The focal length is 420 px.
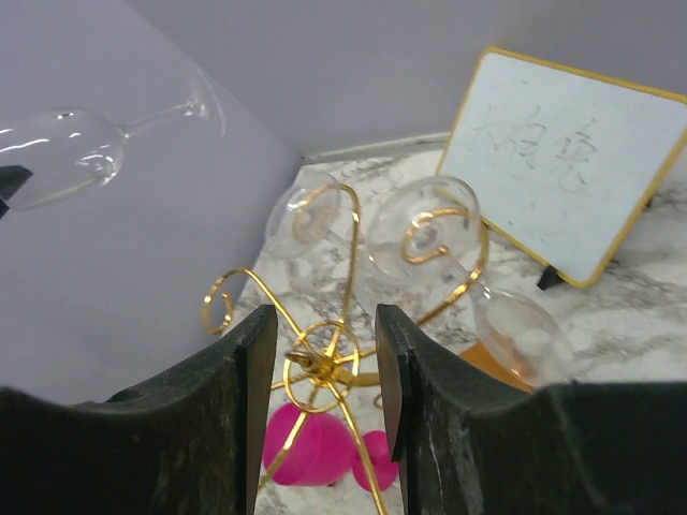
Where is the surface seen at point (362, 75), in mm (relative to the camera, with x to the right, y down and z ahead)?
(28, -313, 716)

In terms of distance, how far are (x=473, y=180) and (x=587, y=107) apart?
0.571 feet

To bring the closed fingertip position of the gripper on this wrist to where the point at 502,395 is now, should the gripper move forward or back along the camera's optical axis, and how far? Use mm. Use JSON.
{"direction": "back", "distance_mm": 80}

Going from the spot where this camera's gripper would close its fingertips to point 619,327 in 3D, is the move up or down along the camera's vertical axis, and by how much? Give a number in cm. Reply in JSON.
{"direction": "down", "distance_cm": 5.6}

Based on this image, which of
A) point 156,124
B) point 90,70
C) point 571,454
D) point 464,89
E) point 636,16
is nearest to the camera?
point 571,454

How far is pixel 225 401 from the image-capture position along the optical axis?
0.082 m

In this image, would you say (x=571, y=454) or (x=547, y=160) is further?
(x=547, y=160)

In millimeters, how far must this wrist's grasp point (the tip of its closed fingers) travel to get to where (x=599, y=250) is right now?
416

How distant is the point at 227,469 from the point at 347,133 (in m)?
0.864

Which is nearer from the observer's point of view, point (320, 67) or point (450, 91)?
point (450, 91)

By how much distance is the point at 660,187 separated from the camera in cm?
49.6

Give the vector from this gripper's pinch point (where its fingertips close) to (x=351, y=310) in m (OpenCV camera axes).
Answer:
(0.017, 0.066, 0.548)

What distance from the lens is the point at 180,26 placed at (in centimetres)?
76.0

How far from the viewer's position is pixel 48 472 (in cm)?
3.8

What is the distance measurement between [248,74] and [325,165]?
0.803ft

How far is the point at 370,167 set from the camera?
84.3cm

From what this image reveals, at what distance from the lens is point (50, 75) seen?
0.670 meters

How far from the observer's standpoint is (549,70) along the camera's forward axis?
0.501m

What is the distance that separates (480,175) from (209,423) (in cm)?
58.3

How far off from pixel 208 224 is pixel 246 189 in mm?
123

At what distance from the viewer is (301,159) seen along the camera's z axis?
1.044 meters

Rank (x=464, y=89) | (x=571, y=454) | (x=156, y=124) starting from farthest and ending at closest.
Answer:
(x=156, y=124), (x=464, y=89), (x=571, y=454)

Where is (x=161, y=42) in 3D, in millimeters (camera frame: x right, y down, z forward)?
(-349, -412, 793)

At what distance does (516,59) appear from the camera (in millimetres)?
539

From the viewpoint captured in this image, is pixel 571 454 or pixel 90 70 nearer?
pixel 571 454

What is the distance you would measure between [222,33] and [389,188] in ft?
1.319

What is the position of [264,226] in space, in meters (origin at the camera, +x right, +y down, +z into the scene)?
(-0.190, -0.076, 0.992)
